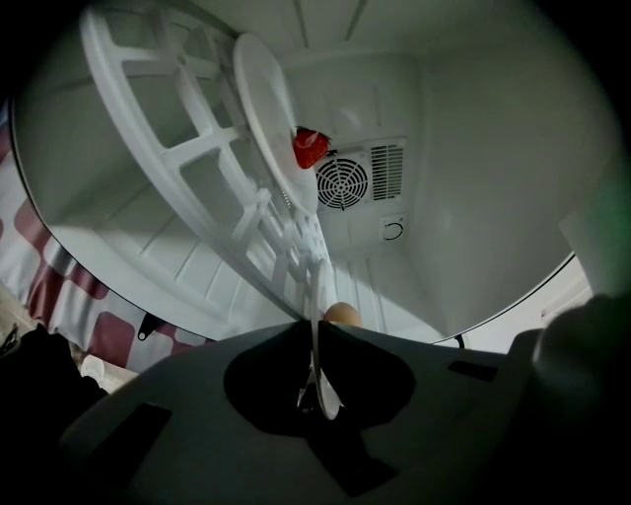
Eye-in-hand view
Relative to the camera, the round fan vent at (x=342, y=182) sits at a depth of 20.2 centimeters.
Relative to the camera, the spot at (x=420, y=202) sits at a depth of 21.1 centimeters.
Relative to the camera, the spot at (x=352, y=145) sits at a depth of 17.0 centimeters.
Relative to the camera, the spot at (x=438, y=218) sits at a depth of 17.6 centimeters.
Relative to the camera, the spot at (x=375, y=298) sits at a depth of 25.7 centimeters.
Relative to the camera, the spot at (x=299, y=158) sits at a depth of 12.3 centimeters.
